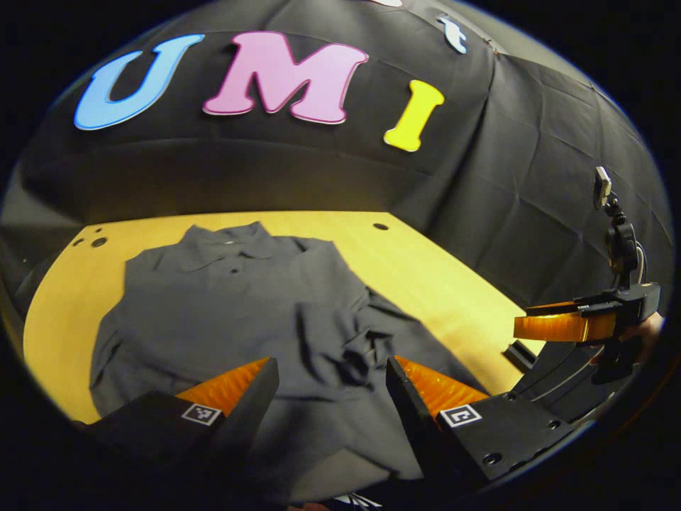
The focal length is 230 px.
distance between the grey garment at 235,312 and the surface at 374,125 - 25.4 inches
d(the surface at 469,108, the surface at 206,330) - 42.9 inches
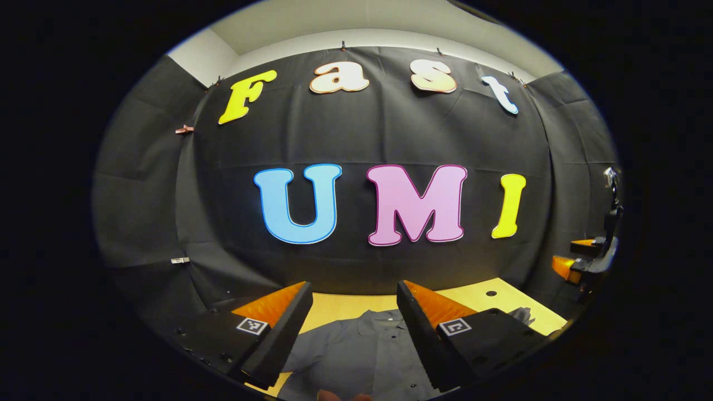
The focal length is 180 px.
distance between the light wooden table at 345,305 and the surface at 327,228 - 15.2 inches
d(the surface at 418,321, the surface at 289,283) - 31.5 inches
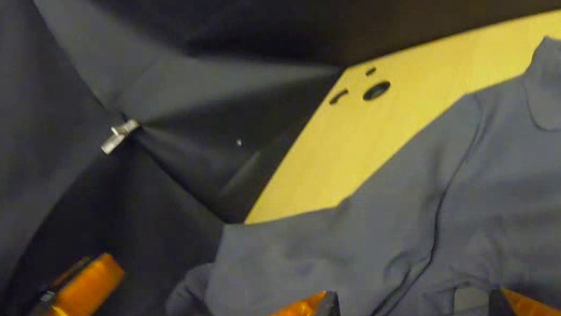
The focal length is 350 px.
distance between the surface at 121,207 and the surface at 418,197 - 25.9 inches
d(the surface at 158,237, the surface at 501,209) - 29.9 inches
